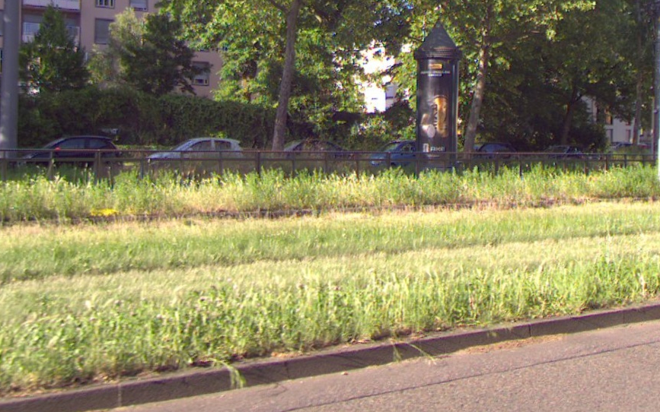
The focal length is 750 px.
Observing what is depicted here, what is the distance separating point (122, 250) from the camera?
7.59 metres

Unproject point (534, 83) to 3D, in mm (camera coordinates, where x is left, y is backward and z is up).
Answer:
(-13613, -50034, 7857)

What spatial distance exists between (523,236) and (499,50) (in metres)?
33.3

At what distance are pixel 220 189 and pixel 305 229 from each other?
11.1 ft

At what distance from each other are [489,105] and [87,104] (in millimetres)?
22846

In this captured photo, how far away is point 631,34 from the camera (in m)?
36.7

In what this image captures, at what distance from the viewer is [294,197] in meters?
12.6

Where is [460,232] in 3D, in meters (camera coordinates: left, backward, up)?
(-1.64, -9.64, -0.30)

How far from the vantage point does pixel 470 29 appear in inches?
1388

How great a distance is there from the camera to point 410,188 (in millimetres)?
13825

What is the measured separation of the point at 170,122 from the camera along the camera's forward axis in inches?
1580

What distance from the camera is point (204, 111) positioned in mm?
40613

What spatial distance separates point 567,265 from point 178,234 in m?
4.56

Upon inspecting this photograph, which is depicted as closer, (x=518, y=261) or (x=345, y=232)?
(x=518, y=261)

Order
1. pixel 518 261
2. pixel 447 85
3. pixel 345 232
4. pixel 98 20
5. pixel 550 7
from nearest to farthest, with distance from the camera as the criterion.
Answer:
1. pixel 518 261
2. pixel 345 232
3. pixel 447 85
4. pixel 550 7
5. pixel 98 20

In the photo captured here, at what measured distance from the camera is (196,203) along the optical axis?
11726 millimetres

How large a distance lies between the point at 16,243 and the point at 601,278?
5.46 meters

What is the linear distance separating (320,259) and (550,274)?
2.21 meters

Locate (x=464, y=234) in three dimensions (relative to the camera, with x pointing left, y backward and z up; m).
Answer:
(-1.69, -9.63, -0.33)

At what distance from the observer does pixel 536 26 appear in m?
31.4

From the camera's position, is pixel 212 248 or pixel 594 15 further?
pixel 594 15

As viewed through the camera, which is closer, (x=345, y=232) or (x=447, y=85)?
(x=345, y=232)

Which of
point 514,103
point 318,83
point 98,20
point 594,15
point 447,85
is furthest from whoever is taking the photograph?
point 98,20
